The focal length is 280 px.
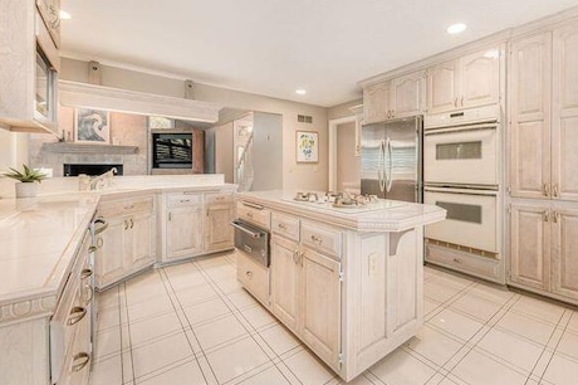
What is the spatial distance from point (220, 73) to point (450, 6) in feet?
9.74

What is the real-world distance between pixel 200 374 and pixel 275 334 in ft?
1.75

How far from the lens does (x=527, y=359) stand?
1.67 meters

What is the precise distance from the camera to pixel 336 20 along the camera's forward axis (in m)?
2.40

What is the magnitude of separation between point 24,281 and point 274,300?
5.40ft

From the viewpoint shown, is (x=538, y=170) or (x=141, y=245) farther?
(x=141, y=245)

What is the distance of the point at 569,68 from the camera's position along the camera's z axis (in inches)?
77.1

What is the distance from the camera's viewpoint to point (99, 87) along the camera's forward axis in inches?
137

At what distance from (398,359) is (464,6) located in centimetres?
268

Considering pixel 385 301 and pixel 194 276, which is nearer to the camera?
pixel 385 301

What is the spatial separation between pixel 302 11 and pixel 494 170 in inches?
91.8

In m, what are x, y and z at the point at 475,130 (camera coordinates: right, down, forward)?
(1.93, -0.64, 2.59)

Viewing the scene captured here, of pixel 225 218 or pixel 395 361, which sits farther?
pixel 225 218

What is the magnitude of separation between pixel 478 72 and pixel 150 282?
4065mm

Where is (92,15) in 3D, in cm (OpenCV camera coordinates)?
(-165, -154, 263)

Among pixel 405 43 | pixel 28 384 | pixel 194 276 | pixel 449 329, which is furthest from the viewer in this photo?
pixel 194 276

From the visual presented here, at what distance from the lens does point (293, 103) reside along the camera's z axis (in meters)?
5.37

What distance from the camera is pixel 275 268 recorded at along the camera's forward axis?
2.23 m

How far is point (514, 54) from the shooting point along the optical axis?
2277 millimetres

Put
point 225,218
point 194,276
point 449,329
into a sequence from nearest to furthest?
point 449,329 → point 194,276 → point 225,218

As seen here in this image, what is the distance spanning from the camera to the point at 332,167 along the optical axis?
585 centimetres

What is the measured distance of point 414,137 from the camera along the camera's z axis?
319 cm

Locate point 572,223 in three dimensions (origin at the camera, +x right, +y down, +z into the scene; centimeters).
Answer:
(240, 26, 205)
